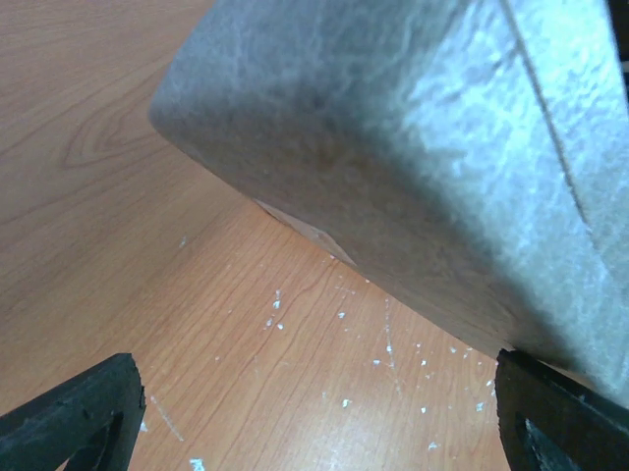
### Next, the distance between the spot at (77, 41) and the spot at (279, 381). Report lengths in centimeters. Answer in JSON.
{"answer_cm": 30}

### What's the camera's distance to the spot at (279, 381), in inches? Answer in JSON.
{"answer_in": 10}

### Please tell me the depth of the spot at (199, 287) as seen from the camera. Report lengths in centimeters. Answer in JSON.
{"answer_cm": 25}

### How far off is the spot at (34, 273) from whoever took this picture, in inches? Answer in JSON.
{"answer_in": 8}

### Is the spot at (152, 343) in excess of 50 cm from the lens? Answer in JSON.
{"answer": false}

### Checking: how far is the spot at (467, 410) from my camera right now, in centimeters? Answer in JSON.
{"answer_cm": 34}

